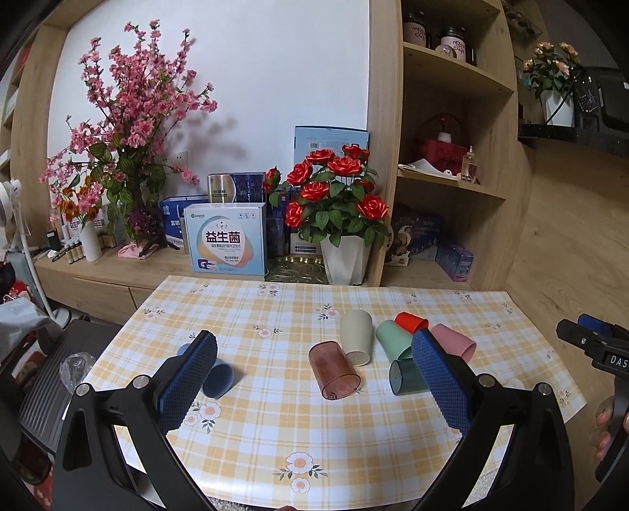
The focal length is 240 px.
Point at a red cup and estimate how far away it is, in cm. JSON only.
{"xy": [411, 321], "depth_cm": 49.7}
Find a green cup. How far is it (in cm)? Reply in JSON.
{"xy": [393, 339], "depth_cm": 44.5}
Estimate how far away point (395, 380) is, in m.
0.381
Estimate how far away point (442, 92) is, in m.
0.708
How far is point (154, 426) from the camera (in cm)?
4.5
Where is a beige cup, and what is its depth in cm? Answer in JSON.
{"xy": [356, 337], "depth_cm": 45.0}
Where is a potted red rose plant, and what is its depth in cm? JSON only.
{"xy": [338, 204], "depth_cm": 57.8}
